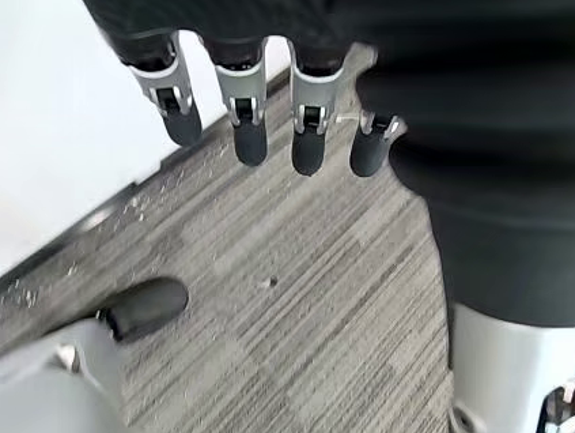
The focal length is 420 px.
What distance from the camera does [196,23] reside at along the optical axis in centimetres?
8.1

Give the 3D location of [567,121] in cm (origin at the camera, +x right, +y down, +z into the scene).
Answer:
(3.0, -1.0, 4.9)

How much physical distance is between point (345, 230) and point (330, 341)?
0.578ft

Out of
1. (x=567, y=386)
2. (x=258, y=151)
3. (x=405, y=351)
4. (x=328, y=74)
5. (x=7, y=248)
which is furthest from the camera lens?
(x=405, y=351)

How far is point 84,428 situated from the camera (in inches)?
8.10

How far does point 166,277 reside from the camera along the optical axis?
0.562m

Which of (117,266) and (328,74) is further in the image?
(117,266)

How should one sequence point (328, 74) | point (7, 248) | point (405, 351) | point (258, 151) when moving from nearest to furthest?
point (328, 74) < point (258, 151) < point (7, 248) < point (405, 351)

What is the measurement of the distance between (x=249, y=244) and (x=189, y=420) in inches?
9.94

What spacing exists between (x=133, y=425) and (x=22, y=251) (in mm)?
245

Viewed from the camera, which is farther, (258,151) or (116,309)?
(116,309)

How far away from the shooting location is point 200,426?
20.67 inches

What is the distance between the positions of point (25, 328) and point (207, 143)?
13.40 inches

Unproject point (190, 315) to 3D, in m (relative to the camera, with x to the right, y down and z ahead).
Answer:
(-0.130, 0.133, 0.562)

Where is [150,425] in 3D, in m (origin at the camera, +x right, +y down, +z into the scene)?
(-0.173, 0.262, 0.506)

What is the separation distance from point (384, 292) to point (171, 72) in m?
0.601

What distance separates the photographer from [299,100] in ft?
0.560

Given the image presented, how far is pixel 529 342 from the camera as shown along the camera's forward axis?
0.064 meters

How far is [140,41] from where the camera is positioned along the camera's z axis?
4.16 inches

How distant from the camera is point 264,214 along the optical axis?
641 millimetres

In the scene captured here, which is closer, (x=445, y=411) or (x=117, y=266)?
(x=117, y=266)

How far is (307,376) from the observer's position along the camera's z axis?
59.5cm

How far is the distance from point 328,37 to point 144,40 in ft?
0.170
